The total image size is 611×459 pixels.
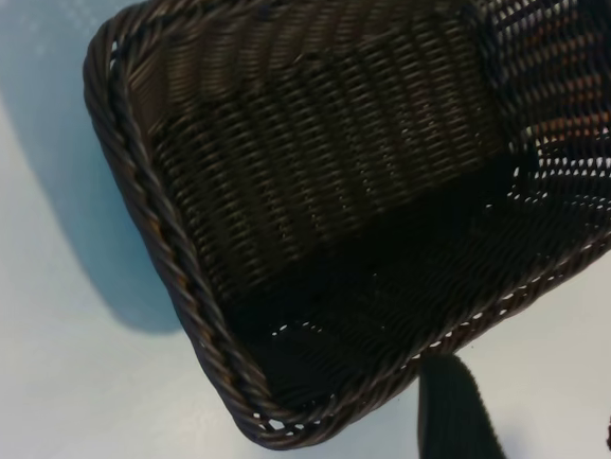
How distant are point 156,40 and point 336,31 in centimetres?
11.9

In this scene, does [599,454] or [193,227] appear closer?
[193,227]

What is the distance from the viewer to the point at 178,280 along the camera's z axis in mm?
207

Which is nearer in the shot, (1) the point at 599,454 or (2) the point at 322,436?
(2) the point at 322,436

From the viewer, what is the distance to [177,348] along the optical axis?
0.303 metres

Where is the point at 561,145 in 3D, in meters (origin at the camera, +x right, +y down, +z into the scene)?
(0.155, -0.051, 0.333)

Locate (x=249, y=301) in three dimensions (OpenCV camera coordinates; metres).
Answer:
(-0.030, 0.038, 0.293)

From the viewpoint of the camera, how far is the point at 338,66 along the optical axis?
0.302 meters

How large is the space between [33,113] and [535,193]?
28.4cm

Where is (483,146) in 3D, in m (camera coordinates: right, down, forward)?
(0.114, -0.053, 0.351)

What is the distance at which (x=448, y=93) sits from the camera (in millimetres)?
336

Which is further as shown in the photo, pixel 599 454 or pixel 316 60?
pixel 599 454

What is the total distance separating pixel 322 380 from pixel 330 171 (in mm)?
116

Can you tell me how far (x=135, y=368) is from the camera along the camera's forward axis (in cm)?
29.4

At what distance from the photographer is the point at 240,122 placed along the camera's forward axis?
28.3 centimetres

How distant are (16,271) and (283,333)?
5.31 inches

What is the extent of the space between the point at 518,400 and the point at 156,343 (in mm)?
257

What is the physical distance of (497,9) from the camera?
1.051 ft

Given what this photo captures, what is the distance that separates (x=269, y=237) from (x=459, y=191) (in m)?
0.130

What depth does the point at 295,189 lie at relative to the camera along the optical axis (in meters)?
0.299

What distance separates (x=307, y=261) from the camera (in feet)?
1.003
